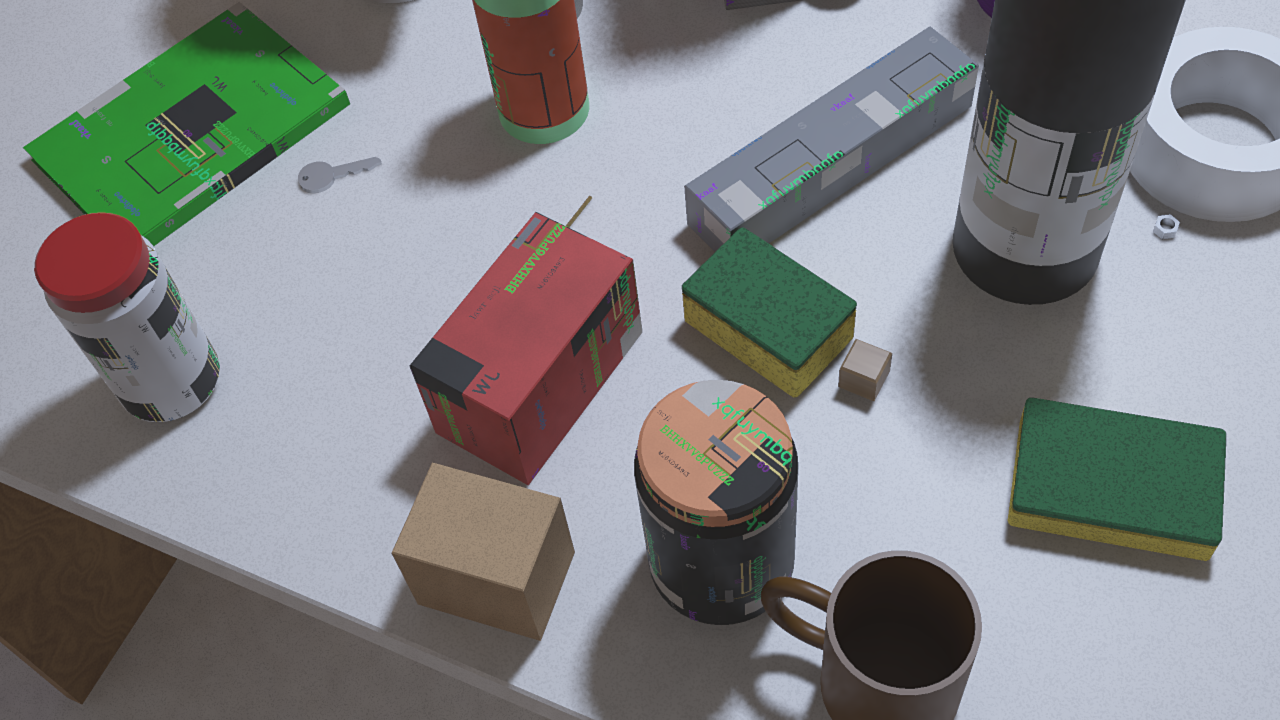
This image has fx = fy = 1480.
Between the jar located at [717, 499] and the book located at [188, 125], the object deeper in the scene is the book.
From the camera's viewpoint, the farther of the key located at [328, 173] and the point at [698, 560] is the key located at [328, 173].
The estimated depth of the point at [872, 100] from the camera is 36.0 inches.
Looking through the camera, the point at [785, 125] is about 35.8 inches away.
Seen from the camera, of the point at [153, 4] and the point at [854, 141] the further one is the point at [153, 4].
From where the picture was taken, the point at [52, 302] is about 31.0 inches away.
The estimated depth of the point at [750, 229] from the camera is 34.9 inches.
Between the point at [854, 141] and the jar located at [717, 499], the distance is 12.3 inches.
